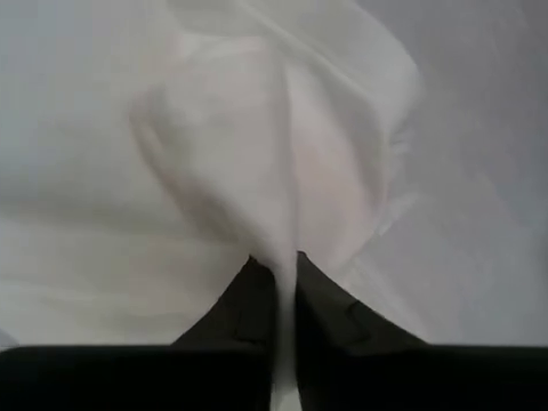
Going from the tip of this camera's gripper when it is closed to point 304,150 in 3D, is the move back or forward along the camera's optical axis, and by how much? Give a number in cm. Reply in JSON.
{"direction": "forward", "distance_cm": 3.6}

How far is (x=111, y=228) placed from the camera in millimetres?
128

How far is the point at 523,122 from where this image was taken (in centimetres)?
18.9

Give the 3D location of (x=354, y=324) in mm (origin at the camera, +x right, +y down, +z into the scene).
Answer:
(14, 21, 66)

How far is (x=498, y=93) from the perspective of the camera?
186 millimetres

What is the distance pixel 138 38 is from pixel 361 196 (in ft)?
0.351

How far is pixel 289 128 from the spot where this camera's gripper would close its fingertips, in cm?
5.9

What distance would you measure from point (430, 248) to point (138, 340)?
0.419 ft

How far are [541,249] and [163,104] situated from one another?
0.606ft

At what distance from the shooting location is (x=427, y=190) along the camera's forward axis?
17.1 cm

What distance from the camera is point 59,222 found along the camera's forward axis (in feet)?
0.405

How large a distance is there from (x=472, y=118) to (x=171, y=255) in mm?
151

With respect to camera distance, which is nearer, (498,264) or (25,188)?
(25,188)

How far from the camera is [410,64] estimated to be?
16.8cm

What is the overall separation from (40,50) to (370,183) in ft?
0.452

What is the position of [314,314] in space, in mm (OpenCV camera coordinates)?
(8, 21, 73)

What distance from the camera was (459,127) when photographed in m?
0.178

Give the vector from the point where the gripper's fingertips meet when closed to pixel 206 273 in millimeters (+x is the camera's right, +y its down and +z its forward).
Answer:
(-26, 6, 24)

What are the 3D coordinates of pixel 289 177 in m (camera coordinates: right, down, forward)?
(0.005, -0.010, 0.139)

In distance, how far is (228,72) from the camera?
0.139 m

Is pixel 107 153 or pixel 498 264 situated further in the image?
pixel 498 264

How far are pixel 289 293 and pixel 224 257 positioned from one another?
52 mm

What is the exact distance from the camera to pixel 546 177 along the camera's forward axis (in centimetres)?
19.0

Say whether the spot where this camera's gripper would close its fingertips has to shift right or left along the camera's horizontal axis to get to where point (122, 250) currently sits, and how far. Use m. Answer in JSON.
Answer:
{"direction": "left", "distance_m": 0.055}
